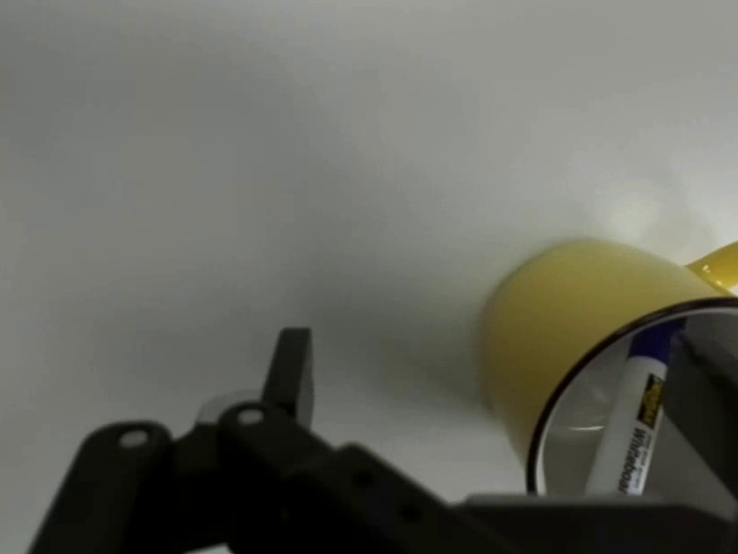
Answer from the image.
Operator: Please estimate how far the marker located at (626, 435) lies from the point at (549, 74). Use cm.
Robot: 13 centimetres
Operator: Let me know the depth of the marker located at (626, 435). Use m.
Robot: 0.19 metres
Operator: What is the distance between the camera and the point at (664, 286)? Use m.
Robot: 0.19 metres
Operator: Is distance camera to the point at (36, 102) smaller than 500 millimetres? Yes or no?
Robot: Yes
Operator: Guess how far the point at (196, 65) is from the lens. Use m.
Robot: 0.22 metres
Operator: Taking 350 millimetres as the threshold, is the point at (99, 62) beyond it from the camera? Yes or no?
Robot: No
